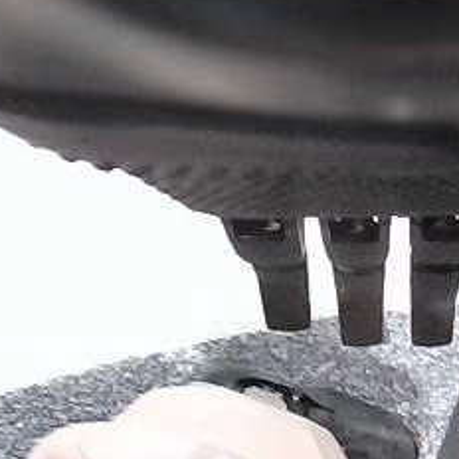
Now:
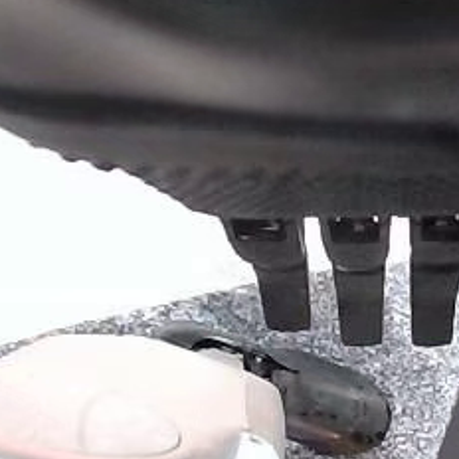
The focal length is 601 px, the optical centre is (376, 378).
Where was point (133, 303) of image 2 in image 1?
[175, 342]
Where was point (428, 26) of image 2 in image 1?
on the gripper
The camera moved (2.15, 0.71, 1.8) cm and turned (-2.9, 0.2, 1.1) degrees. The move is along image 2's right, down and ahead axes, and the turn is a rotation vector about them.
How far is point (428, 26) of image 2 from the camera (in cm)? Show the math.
Match in image 1: it moves with the camera, so can't triangulate
Depth by eye ~ 4.6 cm
